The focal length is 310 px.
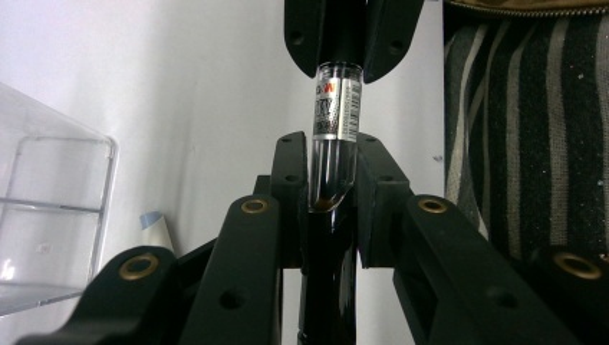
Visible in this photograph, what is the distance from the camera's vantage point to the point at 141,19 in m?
0.194

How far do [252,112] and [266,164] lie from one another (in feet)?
0.105

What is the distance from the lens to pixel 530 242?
0.171 meters

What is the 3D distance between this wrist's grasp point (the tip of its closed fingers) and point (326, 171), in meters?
0.042

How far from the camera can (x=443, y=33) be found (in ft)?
0.621

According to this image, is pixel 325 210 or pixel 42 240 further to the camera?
pixel 42 240

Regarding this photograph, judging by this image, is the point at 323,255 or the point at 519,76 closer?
the point at 323,255

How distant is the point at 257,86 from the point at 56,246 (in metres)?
0.141

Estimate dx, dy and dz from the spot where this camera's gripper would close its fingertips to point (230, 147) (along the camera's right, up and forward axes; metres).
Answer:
(-0.052, 0.016, 0.064)

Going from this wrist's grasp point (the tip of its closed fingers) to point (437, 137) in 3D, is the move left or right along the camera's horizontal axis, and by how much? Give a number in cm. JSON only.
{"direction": "right", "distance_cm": 6.4}

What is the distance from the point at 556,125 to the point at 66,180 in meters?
0.277

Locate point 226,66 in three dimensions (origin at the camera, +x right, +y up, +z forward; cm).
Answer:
(-4.7, 6.3, 18.6)

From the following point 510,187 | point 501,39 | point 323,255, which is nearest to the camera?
point 323,255

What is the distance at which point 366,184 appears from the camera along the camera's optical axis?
0.065 m

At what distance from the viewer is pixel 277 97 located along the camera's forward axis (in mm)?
181

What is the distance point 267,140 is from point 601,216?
0.548 ft

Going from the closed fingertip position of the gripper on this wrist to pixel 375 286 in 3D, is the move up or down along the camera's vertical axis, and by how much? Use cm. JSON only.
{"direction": "down", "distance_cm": 5.6}

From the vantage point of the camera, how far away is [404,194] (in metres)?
0.060

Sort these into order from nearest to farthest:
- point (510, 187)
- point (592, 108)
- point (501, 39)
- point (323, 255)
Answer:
point (323, 255) < point (592, 108) < point (510, 187) < point (501, 39)

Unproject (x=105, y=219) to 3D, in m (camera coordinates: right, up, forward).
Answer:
(-0.109, -0.025, 0.170)

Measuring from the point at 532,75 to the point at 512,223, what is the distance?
0.093 m

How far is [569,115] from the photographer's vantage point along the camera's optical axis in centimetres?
16.8

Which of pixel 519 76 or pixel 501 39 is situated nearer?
pixel 519 76

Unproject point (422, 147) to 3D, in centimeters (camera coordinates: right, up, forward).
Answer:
(6.6, 1.4, 17.3)

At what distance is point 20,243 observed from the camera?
169mm

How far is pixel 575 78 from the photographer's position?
170mm

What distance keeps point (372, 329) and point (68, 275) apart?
6.37 inches
